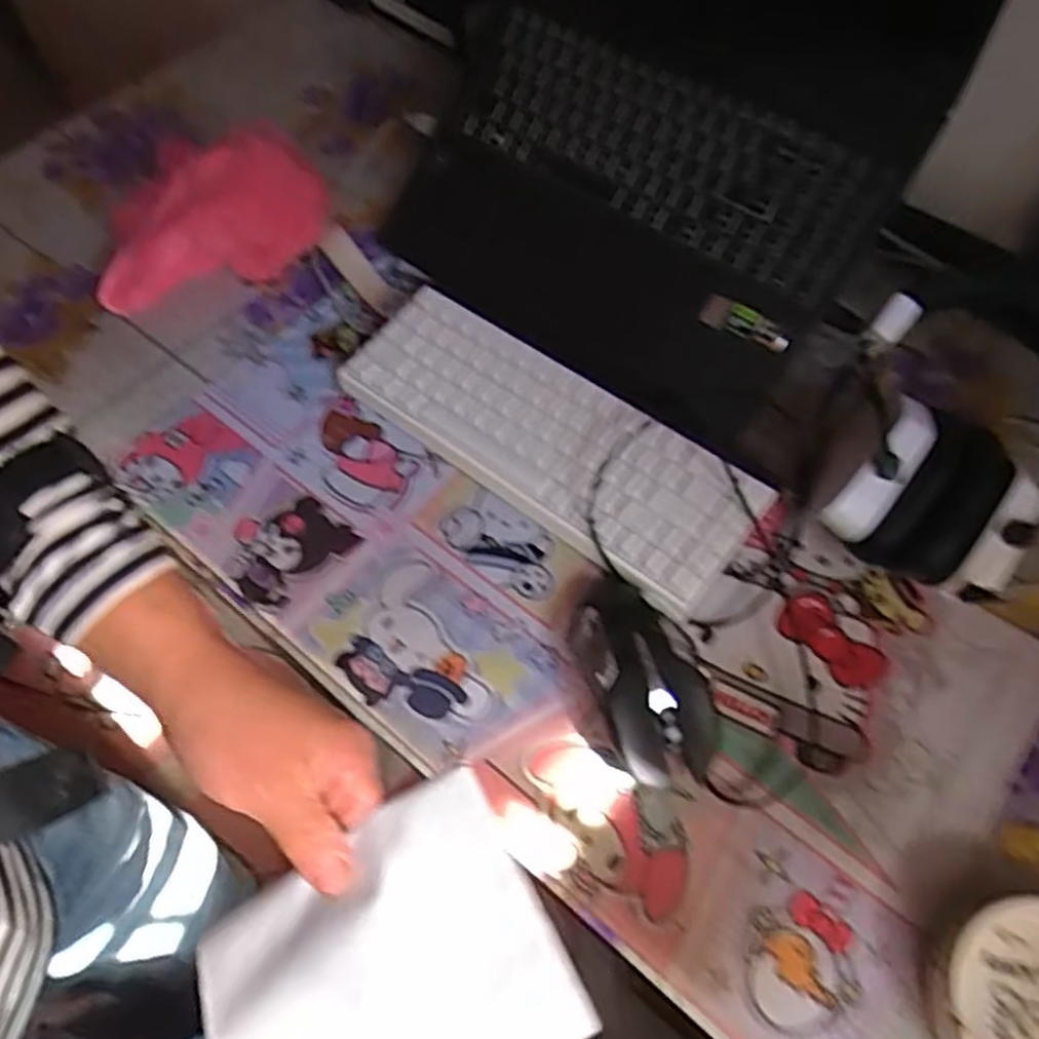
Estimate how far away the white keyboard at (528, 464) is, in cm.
54.6
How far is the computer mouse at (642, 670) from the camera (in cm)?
45.4
